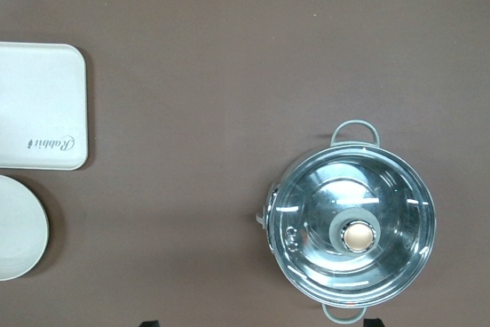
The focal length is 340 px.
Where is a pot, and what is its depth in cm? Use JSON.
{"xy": [351, 236], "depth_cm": 44.8}
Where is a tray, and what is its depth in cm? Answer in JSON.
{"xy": [39, 106], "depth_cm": 61.4}
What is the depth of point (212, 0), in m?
0.591
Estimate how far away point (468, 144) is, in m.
0.609
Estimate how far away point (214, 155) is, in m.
0.621
